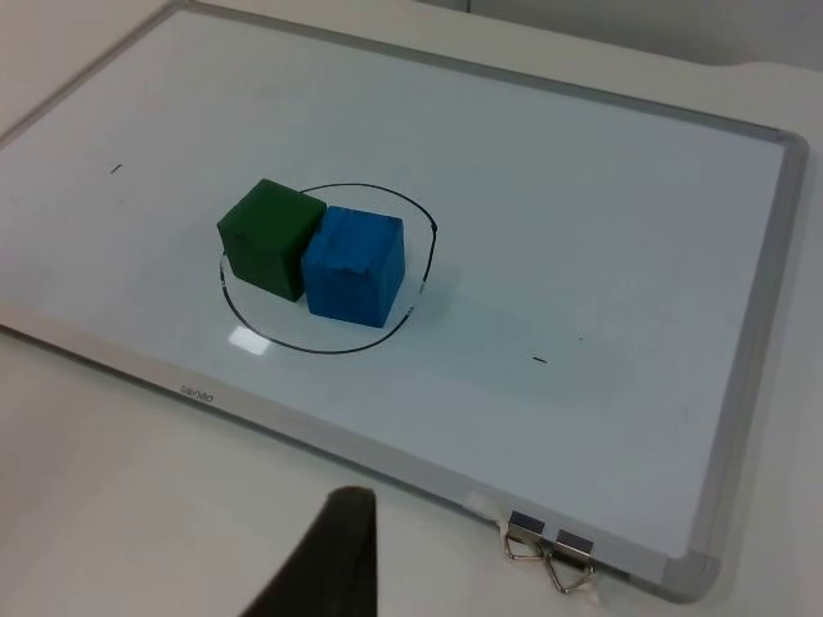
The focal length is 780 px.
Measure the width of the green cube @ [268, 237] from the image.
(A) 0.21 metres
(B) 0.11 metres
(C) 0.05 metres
C
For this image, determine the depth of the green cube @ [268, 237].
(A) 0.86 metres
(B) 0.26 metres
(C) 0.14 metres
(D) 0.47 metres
D
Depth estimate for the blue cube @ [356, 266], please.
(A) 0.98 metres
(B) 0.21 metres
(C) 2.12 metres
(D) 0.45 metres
D
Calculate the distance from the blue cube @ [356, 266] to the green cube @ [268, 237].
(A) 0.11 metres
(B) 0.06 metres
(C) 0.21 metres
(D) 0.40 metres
B
